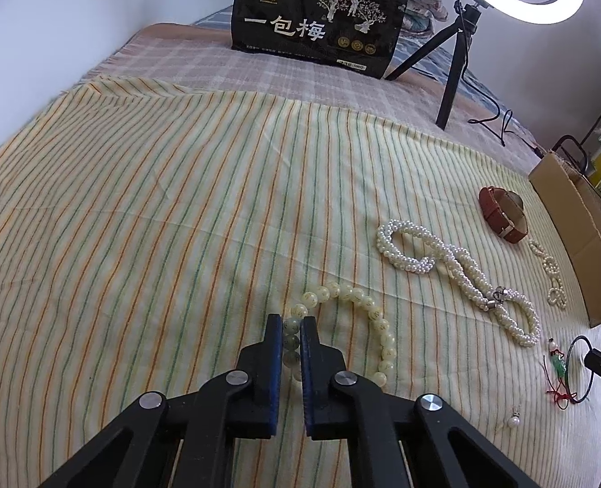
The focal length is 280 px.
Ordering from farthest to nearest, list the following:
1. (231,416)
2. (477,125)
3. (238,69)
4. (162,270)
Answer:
(477,125)
(238,69)
(162,270)
(231,416)

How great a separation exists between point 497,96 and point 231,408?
2.076 metres

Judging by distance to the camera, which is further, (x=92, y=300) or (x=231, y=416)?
(x=92, y=300)

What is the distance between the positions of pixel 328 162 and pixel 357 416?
6.90 inches

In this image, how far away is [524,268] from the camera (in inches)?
7.72

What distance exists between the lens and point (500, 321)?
0.523ft

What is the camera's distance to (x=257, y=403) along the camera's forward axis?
0.221 ft

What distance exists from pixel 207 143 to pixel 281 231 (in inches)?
3.56

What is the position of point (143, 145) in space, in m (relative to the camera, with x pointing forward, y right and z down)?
(0.169, -0.113, -0.073)

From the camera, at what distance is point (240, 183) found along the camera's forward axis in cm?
17.0

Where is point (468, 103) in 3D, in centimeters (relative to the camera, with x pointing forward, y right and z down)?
(42.9, 33.7, -28.3)

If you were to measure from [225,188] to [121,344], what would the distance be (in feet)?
0.355

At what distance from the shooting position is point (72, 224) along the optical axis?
0.124 meters

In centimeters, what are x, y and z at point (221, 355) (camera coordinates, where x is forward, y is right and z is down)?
(11.4, -3.5, 5.0)

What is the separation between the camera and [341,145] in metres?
0.217

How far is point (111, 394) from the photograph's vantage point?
8.9 cm

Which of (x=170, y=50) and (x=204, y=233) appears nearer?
(x=204, y=233)

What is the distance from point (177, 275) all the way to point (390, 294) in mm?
116

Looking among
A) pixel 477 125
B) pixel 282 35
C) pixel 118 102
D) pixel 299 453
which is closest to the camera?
pixel 299 453

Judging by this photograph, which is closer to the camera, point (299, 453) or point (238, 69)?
point (299, 453)

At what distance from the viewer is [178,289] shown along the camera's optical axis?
12.5 centimetres

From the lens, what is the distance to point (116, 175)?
150 mm

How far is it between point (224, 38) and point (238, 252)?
39.3 centimetres
